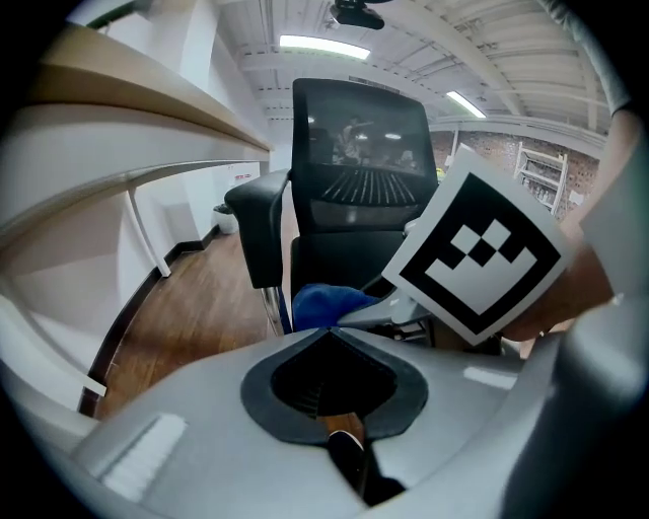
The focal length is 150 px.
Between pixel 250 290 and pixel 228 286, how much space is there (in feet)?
0.57

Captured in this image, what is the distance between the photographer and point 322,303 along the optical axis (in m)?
0.18

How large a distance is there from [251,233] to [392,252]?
433mm

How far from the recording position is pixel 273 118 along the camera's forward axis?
3.66m

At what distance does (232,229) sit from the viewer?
60.43 inches

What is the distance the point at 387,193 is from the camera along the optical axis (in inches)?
18.34

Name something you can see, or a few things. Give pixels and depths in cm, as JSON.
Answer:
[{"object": "cloth", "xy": [326, 302], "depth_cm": 17.9}]

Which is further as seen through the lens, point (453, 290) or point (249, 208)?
point (249, 208)

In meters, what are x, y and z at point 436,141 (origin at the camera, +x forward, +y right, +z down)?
(3.475, 3.452, -3.604)

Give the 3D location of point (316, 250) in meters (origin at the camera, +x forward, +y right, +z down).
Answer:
(0.443, -0.026, -0.017)

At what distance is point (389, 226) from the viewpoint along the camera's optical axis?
559 mm

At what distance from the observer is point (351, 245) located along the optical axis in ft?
1.55

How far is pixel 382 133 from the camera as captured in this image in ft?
1.32

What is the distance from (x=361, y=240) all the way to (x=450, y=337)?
454mm

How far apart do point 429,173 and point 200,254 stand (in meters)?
1.69

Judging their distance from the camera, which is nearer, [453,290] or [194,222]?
[453,290]

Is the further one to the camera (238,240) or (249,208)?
(238,240)

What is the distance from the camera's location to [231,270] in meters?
1.05
